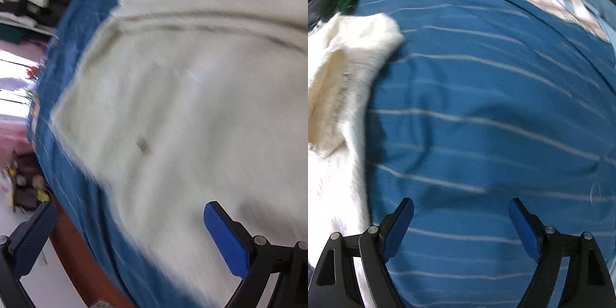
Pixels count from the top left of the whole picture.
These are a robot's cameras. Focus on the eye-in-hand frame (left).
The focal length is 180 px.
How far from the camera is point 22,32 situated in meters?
0.96

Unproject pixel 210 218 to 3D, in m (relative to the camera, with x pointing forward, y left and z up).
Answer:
(0.101, -0.035, -0.039)

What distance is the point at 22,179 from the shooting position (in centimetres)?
149.7

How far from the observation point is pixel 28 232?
64 mm

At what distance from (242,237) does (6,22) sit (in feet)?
5.98

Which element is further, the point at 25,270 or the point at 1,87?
the point at 1,87

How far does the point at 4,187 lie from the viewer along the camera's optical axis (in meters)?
1.47

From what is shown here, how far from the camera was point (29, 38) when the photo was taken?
1058mm

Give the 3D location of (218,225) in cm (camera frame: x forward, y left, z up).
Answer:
(9.0, -3.7, -3.9)

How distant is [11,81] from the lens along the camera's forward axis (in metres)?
1.29

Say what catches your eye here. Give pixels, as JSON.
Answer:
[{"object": "blue striped bedspread", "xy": [60, 163]}, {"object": "floor", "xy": [75, 249]}, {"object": "large cream fuzzy garment", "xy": [201, 103]}]

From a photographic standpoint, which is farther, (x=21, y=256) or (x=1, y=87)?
(x=1, y=87)

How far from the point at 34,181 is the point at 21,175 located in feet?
0.58

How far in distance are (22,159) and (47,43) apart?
50.45 inches

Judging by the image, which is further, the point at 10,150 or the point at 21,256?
the point at 10,150

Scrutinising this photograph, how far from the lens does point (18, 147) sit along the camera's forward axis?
5.407 feet

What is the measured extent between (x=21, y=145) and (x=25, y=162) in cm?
25.3

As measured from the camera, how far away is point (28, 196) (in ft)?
5.05
